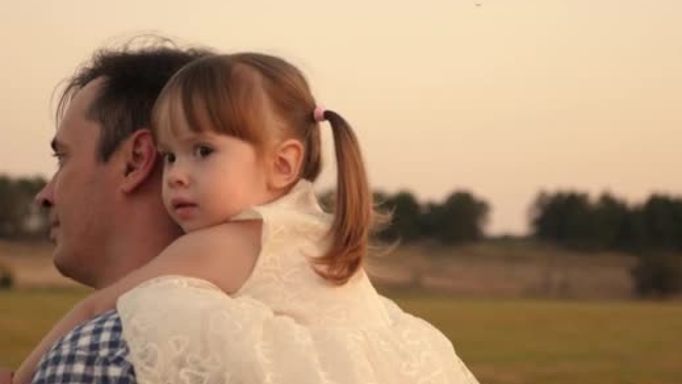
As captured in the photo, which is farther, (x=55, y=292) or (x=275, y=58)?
(x=55, y=292)

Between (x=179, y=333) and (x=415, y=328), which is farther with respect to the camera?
(x=415, y=328)

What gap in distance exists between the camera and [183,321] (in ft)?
6.12

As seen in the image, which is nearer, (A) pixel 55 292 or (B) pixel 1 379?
(B) pixel 1 379

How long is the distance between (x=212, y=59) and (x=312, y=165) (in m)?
0.31

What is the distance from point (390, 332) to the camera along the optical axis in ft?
7.39

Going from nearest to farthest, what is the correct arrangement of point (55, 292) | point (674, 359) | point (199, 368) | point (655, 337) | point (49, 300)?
1. point (199, 368)
2. point (674, 359)
3. point (655, 337)
4. point (49, 300)
5. point (55, 292)

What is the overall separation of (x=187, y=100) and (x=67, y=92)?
58cm

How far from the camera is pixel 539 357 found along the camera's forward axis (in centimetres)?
3079

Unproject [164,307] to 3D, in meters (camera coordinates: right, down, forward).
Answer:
(-0.24, 0.16, 1.88)

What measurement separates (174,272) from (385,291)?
215ft

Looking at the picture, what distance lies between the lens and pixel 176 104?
7.61 feet

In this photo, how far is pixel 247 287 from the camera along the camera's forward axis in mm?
2218

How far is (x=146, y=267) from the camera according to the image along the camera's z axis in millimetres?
2267

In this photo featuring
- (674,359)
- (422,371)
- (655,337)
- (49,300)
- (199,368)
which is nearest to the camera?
(199,368)

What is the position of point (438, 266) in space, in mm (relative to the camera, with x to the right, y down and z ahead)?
(5599, 4275, 78022)

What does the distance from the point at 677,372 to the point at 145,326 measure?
85.3ft

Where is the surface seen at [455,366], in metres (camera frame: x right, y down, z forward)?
(0.20, 0.31, 2.40)

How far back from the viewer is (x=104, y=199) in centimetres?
245

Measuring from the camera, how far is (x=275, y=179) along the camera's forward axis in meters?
2.50

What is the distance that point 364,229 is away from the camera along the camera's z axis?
240 cm

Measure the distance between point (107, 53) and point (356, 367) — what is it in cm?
97

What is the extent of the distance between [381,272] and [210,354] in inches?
34.0
